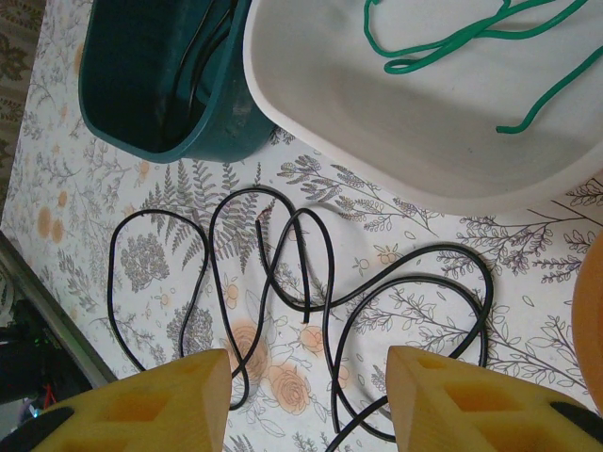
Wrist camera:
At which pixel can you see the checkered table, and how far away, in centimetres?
I don't see the checkered table anywhere in the frame.
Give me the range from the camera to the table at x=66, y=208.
42.0 cm
